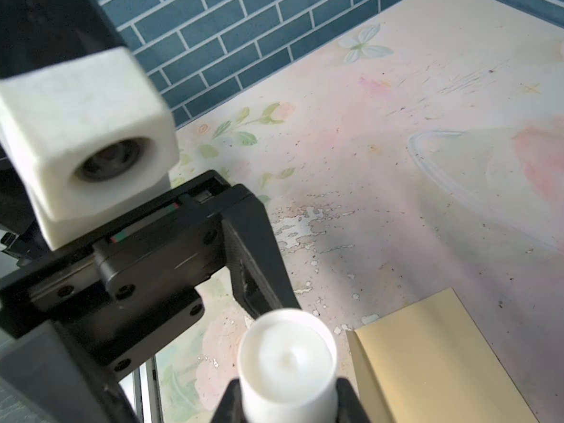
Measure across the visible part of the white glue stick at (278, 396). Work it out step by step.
Real size ≈ 2.1 cm
Endpoints: (241, 397), (336, 396)
Size in pixels = √((336 - 241)² + (397 - 396)²) = 95 px
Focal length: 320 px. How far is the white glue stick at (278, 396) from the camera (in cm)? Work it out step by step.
Depth = focal length × real size / size in pixels = 320 × 2.1 / 95 = 7.1 cm
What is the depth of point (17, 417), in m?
0.406
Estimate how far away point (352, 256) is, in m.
0.390
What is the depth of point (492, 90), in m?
0.461
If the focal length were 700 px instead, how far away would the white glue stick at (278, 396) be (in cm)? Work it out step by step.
Depth = focal length × real size / size in pixels = 700 × 2.1 / 95 = 15.5 cm
